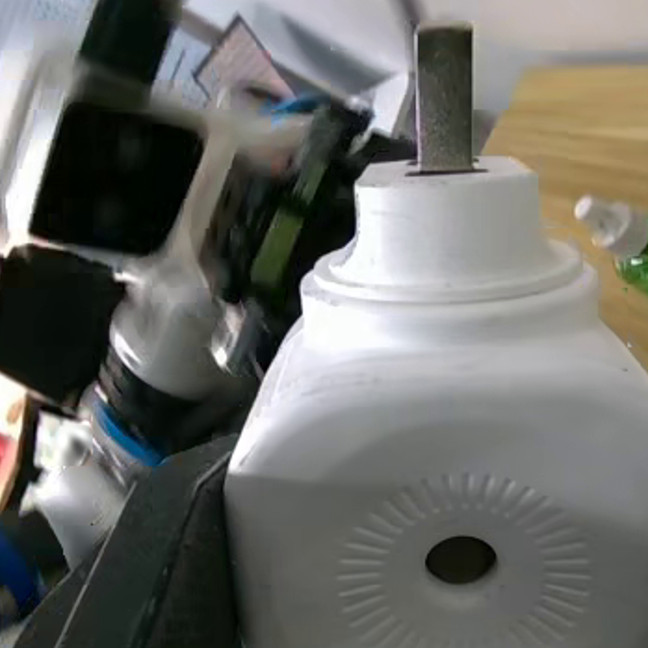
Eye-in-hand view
Q1. To pick up the white cap @ column 619, row 227, how wide is it across? Reply in plain English.
A1. It measures about 2.5 centimetres.

Q2. Need the white cap @ column 619, row 227's length. Reply in plain English.
A2. 4.4 centimetres.

